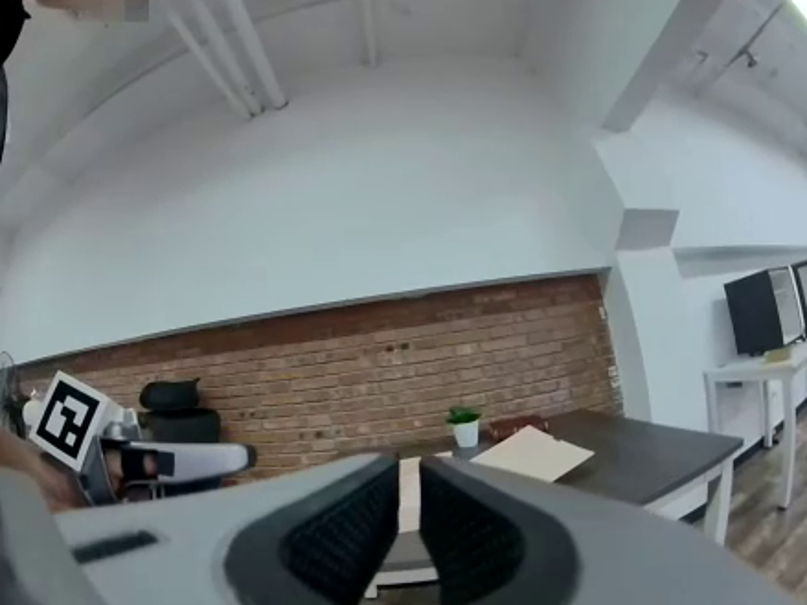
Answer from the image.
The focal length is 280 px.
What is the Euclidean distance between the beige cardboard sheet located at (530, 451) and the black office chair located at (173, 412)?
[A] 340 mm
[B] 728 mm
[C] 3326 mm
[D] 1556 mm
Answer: D
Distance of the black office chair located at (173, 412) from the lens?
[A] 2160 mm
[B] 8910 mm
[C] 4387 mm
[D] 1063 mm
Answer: D
